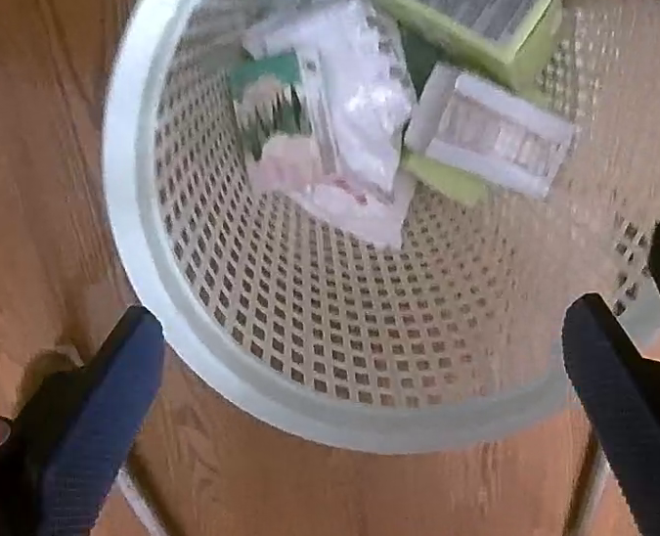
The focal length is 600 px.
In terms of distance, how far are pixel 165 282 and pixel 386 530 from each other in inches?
19.71

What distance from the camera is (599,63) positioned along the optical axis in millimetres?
253

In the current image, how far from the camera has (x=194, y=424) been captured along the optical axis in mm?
495

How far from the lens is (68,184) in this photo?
39.5 cm

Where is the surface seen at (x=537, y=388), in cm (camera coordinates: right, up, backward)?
(9.3, -5.8, -26.1)

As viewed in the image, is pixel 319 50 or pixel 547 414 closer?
pixel 547 414

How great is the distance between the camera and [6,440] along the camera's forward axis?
2.90 inches

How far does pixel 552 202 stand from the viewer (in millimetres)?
305

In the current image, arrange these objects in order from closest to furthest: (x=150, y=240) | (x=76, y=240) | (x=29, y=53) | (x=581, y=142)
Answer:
(x=150, y=240)
(x=581, y=142)
(x=29, y=53)
(x=76, y=240)

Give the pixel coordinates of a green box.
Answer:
(475, 11)

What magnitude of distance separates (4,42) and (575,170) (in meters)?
0.367

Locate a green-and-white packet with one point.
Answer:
[270, 104]

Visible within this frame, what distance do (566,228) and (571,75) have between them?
0.261 ft

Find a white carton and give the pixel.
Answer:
(500,133)

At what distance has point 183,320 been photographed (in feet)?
0.684

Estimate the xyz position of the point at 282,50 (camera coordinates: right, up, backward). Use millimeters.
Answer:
(-25, 110, -292)

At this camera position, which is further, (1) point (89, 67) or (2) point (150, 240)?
(1) point (89, 67)

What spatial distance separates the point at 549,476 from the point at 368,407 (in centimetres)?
47.4

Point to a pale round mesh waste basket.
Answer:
(157, 231)

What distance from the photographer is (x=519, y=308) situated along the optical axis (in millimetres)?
296

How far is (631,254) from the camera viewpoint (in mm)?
255
